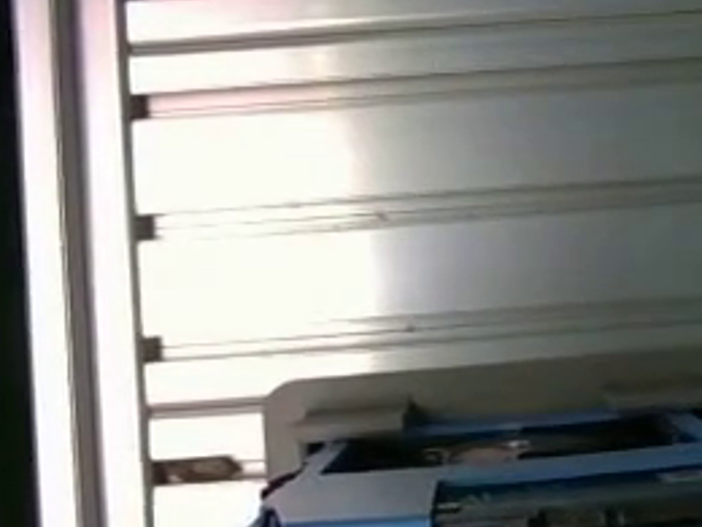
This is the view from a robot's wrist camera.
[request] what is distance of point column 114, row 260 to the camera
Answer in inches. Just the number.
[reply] 14.2
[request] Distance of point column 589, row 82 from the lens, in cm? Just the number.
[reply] 34.4
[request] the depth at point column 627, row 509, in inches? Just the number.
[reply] 7.6
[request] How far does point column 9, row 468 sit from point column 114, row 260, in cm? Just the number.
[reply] 89.5
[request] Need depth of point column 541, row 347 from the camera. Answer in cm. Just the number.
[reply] 34.5
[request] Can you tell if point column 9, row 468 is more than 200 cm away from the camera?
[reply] No
